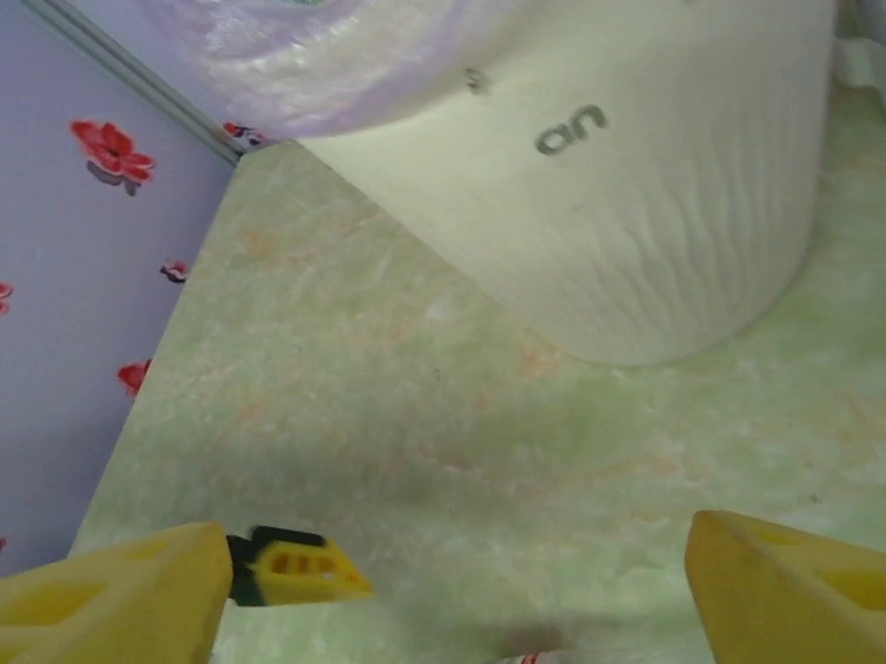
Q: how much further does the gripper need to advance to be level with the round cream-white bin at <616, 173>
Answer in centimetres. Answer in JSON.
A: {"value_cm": 13.6}
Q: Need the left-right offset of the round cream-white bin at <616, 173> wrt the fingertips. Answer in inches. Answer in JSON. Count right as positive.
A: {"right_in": 2.4}
